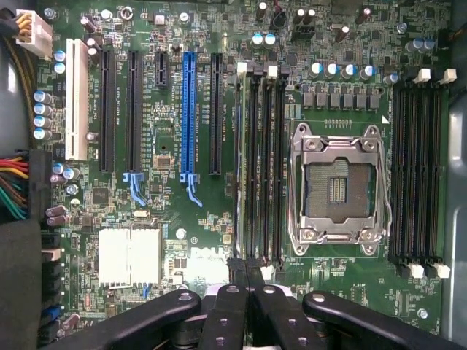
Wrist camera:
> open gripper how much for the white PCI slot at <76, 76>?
Around 1.5 centimetres
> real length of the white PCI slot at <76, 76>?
Around 8.6 centimetres
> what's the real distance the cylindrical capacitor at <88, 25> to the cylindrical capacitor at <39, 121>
Around 7.8 centimetres
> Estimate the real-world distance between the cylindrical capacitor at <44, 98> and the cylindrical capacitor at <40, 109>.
Around 0.9 centimetres
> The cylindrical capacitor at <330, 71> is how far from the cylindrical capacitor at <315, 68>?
Around 1.2 centimetres
